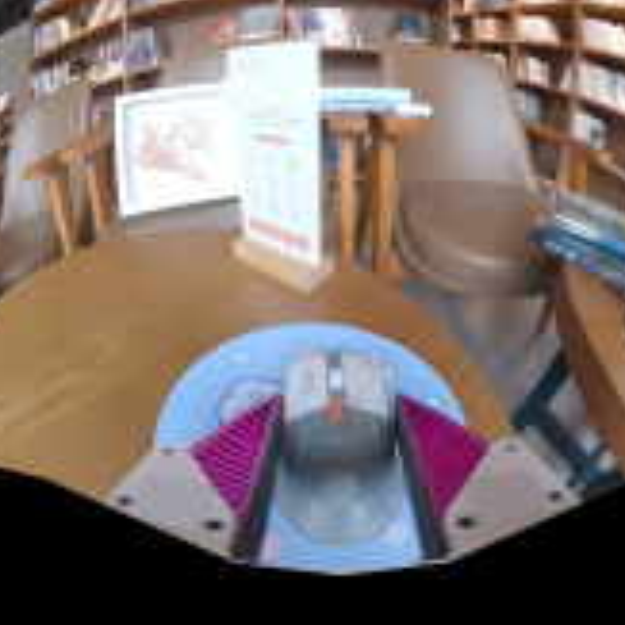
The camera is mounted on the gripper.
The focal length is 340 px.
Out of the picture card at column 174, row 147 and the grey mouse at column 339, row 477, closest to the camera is the grey mouse.
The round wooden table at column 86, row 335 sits 0.265 m from the camera.
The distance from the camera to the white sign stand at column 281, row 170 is 0.266 m.
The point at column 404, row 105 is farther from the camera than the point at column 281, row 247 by 0.180 m.
